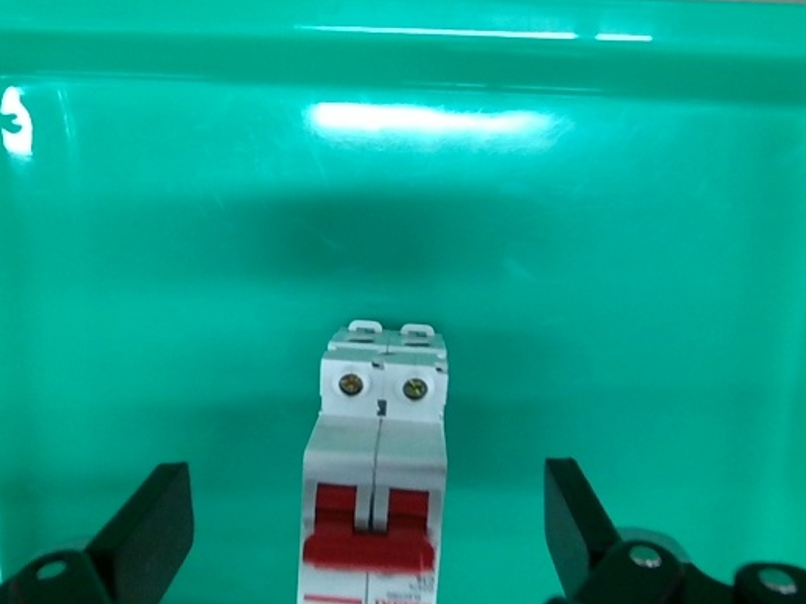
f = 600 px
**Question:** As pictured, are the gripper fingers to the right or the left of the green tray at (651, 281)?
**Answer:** left

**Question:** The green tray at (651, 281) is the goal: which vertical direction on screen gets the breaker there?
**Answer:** up

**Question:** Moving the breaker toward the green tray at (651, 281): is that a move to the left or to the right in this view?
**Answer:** right

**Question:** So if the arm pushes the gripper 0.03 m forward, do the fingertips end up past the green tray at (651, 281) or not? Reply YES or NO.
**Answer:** NO

